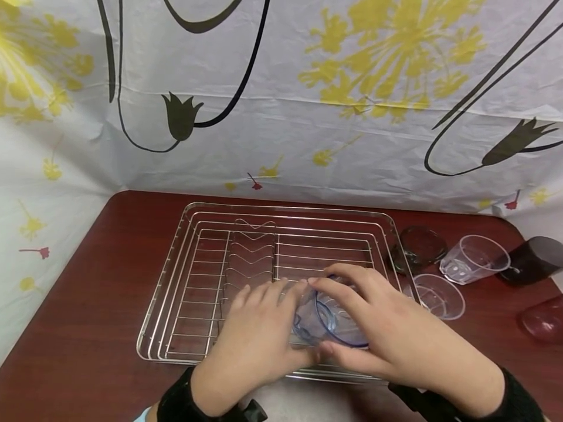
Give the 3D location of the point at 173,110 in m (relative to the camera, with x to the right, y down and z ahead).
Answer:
(-0.195, -0.200, 0.478)

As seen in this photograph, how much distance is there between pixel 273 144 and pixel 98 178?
41.0 cm

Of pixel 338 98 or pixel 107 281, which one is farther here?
pixel 107 281

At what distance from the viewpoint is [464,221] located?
2.254 ft

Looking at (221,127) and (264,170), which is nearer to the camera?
(221,127)

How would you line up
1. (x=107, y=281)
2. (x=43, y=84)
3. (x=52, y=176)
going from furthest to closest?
(x=107, y=281) → (x=52, y=176) → (x=43, y=84)

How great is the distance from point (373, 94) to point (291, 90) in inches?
5.22

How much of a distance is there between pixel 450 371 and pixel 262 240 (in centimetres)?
39.7

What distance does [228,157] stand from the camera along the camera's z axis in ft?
1.867

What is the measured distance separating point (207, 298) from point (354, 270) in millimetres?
329

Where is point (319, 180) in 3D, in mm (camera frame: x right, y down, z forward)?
(84, -75, 620)

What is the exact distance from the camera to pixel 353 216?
0.566 metres

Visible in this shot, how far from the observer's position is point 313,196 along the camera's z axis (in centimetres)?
68.0

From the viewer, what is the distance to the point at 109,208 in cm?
68.1

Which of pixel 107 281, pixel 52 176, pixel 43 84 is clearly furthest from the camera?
pixel 107 281

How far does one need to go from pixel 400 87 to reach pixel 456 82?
0.078 m

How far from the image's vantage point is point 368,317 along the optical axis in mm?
264

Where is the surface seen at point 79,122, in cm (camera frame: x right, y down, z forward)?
(-36.7, -17.9, 46.8)

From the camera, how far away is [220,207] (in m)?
0.601

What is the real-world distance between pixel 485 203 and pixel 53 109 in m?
0.907

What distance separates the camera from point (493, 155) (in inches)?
21.53

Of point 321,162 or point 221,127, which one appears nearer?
point 221,127

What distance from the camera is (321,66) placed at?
421 millimetres
